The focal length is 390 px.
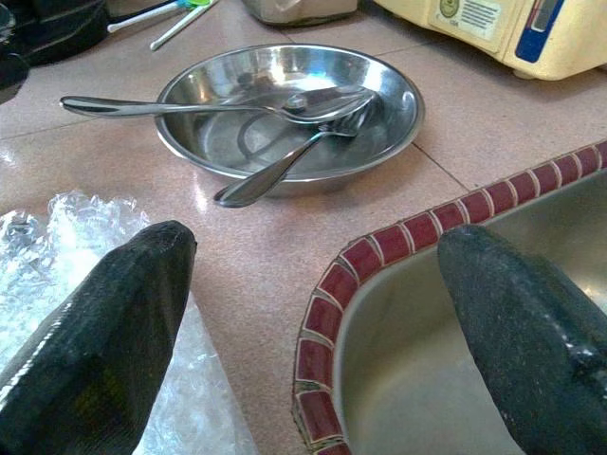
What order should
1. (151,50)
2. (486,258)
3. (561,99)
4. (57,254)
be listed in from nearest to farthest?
1. (486,258)
2. (57,254)
3. (561,99)
4. (151,50)

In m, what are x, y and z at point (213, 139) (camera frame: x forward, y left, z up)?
(0.257, 0.059, 0.056)

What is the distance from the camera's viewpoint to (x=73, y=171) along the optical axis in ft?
0.804

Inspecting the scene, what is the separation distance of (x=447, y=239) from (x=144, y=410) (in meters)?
0.078

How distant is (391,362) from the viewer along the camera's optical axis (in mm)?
278

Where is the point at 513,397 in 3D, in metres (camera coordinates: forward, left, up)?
(0.069, -0.040, -0.033)

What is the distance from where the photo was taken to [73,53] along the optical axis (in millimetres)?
351

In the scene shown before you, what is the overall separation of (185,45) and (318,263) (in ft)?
0.962

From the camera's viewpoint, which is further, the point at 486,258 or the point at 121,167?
the point at 121,167

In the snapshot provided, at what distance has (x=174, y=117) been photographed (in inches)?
9.36

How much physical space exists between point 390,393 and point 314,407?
160 millimetres

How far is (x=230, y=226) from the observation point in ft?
0.679

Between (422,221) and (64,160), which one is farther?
(64,160)

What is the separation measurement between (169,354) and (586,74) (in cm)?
37.3

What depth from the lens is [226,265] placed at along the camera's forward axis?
0.621 feet

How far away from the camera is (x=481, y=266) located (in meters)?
0.079

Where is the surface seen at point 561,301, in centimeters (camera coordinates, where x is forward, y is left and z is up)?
(6.1, -4.3, -1.3)

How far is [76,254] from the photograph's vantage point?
14.3cm

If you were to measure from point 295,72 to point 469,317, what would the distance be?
24.8cm

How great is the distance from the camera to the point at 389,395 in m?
0.281

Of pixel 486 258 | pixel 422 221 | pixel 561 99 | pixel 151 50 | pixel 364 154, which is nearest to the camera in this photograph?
pixel 486 258

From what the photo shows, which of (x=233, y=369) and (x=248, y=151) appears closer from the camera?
(x=233, y=369)

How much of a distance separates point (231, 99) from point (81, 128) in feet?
0.373
